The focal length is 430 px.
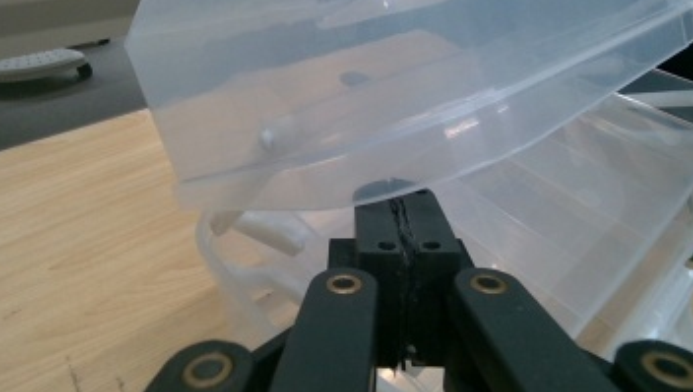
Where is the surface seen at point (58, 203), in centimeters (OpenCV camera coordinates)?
(-24.7, 0.7, 36.4)

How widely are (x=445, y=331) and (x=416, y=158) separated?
41mm

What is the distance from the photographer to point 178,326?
0.29 m

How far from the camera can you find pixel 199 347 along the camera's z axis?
62 mm

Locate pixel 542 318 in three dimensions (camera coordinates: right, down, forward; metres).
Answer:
(0.030, 0.019, 0.065)

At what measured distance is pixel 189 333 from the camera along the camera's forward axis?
0.931ft

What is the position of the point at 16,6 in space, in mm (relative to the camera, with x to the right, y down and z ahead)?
(-878, -503, 1119)

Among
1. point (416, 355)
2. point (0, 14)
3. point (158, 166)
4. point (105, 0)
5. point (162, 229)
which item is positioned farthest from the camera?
point (105, 0)

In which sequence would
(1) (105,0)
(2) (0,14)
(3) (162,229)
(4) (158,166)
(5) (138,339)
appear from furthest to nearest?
(1) (105,0) → (2) (0,14) → (4) (158,166) → (3) (162,229) → (5) (138,339)

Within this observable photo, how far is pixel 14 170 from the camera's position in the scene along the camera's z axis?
1.287 ft

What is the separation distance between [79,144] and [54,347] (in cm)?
23.3

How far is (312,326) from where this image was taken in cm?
6.4

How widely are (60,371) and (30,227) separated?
141 mm

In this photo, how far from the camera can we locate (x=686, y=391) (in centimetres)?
5.3

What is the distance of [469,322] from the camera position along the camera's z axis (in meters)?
0.07

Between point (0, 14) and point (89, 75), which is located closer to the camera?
point (0, 14)

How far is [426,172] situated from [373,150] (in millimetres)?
14

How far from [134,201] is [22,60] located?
5.426 feet

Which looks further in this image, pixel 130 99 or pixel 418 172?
pixel 130 99

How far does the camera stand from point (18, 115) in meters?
1.51

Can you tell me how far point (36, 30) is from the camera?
3.839 feet

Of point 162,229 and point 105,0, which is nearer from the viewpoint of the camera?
point 162,229

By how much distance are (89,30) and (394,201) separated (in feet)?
4.81
